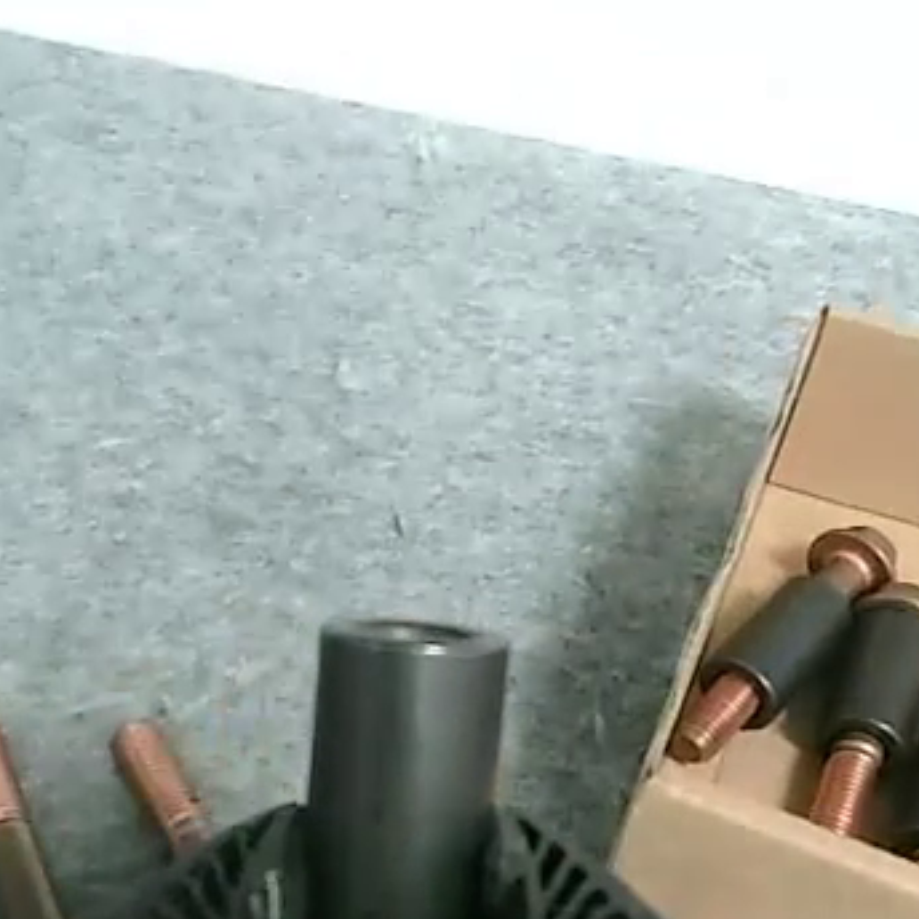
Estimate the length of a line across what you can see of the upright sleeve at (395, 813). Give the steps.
Real size ≈ 1.9 cm
Edge pixels: (309, 807), (493, 821)
Size in the image = √((493 − 309)² + (821 − 807)²) = 185 px
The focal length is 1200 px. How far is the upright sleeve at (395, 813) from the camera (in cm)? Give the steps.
Depth = focal length × real size / size in the image = 1200 × 1.9 / 185 = 12.3 cm
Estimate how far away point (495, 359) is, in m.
0.337
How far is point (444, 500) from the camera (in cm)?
29.2
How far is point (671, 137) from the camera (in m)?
0.428
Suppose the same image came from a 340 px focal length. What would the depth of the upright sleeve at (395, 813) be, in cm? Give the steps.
Depth = focal length × real size / size in the image = 340 × 1.9 / 185 = 3.5 cm
